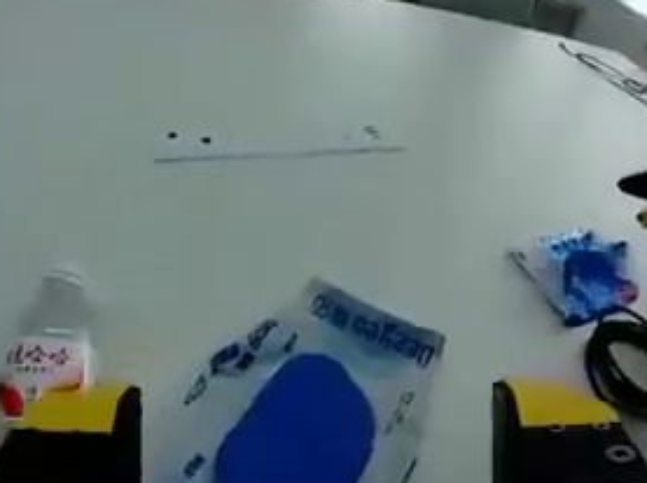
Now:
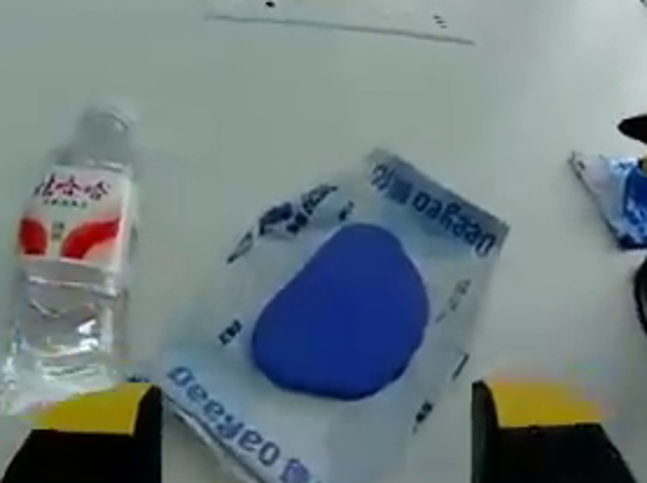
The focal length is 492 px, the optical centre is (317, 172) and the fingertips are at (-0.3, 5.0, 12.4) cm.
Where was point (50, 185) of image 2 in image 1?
[19, 354]
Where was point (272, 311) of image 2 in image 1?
[230, 443]
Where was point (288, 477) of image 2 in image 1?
out of view
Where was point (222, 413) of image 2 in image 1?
out of view
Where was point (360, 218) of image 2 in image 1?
[304, 348]
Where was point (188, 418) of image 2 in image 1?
out of view
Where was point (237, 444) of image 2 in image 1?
out of view
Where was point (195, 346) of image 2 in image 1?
[163, 481]
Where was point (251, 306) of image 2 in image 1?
[210, 441]
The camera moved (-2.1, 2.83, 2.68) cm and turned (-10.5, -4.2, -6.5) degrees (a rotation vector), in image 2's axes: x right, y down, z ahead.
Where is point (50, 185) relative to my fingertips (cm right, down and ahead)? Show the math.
In image 1: (19, 354)
Lens distortion: too large to triangulate
Depth ≈ 18.6 cm
Right of the camera ≈ -11.3 cm
Down from the camera ≈ 0.6 cm
Offset = (right, down, depth) - fingertips = (-11.3, 0.6, 18.6) - (-0.3, 5.0, 12.4) = (-11.0, -4.4, 6.2) cm
Between the fingers? no
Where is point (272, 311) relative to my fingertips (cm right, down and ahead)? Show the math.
In image 1: (230, 443)
Lens distortion: too large to triangulate
Depth ≈ 22.8 cm
Right of the camera ≈ -2.1 cm
Down from the camera ≈ 6.7 cm
Offset = (right, down, depth) - fingertips = (-2.1, 6.7, 22.8) - (-0.3, 5.0, 12.4) = (-1.8, 1.7, 10.4) cm
Between the fingers? no
